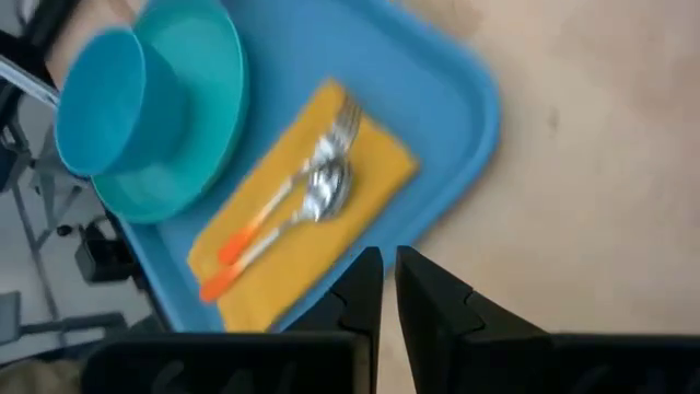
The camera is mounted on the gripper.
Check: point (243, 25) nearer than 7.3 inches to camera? No.
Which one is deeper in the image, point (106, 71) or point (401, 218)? Point (106, 71).
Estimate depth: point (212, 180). Around 13.8 inches.
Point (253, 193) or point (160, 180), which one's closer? Point (253, 193).
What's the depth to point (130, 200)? Around 15.6 inches.
